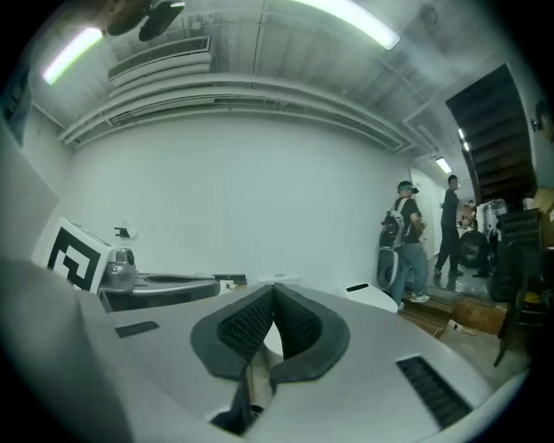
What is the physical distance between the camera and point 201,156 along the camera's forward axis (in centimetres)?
118.9

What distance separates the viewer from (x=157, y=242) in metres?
1.026

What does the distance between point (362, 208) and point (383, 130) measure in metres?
1.309

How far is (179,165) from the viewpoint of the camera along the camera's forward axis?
1.135 metres

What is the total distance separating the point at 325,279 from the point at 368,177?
4.930ft

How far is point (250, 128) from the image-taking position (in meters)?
1.323

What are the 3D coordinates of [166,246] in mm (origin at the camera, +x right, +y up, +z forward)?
(-1068, -255, 1043)

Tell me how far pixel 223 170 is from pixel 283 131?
85.4 cm

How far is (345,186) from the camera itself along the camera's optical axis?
4.908ft

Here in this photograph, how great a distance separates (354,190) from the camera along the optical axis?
4.988ft

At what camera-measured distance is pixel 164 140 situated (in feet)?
3.641

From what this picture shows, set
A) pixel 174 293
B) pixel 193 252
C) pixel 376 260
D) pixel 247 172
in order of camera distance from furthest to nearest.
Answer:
pixel 376 260 > pixel 247 172 > pixel 193 252 > pixel 174 293

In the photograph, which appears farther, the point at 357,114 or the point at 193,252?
the point at 357,114

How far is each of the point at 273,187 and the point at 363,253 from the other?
137.0cm

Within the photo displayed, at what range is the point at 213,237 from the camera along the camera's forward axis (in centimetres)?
114.6

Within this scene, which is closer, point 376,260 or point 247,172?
point 247,172

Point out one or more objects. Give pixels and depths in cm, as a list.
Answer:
- white lid (374, 297): 96.1 cm

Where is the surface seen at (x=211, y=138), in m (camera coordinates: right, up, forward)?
(-0.715, 0.898, 1.225)
